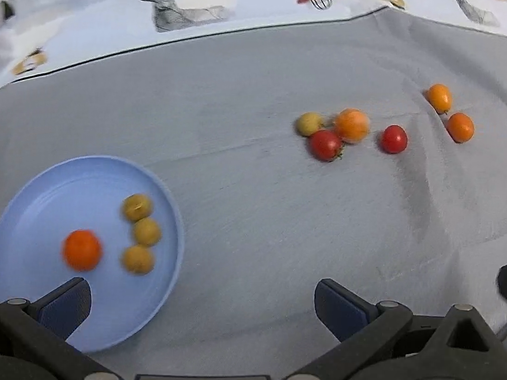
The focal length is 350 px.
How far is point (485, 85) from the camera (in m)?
0.363
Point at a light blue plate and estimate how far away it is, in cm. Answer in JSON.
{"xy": [39, 208], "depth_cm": 32.8}
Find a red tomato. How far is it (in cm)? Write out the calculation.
Location: (325, 145)
Endpoints: (313, 133), (336, 156)
Span in the image = √((336 − 313)² + (156 − 133)²) = 33 px
True span ≈ 3.3 cm
Distance = focal length × true span / span in the image = 350 × 3.3 / 33 = 35.0 cm
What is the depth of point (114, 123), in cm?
38.9
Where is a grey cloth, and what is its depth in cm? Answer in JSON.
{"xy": [261, 222], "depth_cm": 31.6}
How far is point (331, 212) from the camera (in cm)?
31.4
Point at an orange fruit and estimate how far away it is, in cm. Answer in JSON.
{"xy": [82, 249], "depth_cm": 28.5}
